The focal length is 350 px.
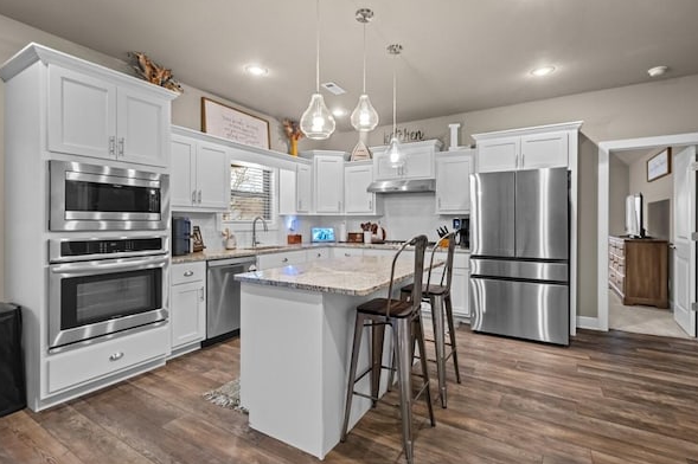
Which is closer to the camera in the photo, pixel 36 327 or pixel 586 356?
pixel 36 327

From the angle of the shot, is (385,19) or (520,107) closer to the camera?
(385,19)

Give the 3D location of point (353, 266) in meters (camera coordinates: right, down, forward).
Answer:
(0.04, 0.25, 2.54)

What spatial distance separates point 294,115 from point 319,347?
12.8 feet

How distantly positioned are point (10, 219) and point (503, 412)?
3.69 m

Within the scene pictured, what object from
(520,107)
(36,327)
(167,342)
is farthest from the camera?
(520,107)

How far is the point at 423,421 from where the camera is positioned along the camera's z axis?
2221 millimetres

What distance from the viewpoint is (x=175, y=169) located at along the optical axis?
352cm

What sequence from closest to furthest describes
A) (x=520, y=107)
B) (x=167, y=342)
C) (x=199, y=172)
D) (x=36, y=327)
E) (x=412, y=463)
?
(x=412, y=463)
(x=36, y=327)
(x=167, y=342)
(x=199, y=172)
(x=520, y=107)

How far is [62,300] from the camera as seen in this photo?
243cm

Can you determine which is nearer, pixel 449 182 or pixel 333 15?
pixel 333 15

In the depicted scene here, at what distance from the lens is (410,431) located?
182 cm

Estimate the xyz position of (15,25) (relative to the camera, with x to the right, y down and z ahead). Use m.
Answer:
(-2.51, -1.56, 2.68)

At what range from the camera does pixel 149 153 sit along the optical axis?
293 cm

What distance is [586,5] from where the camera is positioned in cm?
241

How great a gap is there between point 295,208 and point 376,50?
2599mm

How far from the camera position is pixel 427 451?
1.94 meters

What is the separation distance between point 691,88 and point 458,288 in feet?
10.5

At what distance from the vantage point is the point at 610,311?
16.3 feet

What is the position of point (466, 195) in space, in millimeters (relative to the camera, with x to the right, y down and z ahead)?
(1517, -470, 4543)

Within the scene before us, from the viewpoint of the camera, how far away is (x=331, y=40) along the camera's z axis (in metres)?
2.93

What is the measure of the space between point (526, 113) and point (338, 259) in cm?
323

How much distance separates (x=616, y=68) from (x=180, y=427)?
475 cm
